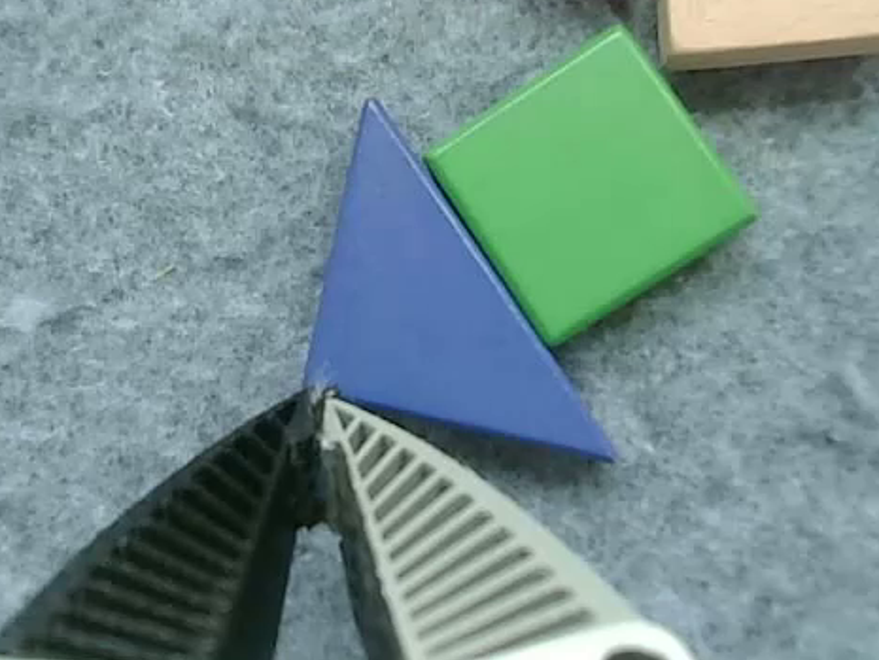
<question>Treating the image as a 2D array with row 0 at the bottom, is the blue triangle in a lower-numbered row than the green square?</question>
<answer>yes</answer>
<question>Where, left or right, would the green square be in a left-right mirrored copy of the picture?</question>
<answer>left</answer>
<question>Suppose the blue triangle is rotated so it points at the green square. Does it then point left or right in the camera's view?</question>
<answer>right</answer>
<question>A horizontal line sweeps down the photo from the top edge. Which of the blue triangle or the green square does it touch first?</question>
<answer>the green square</answer>
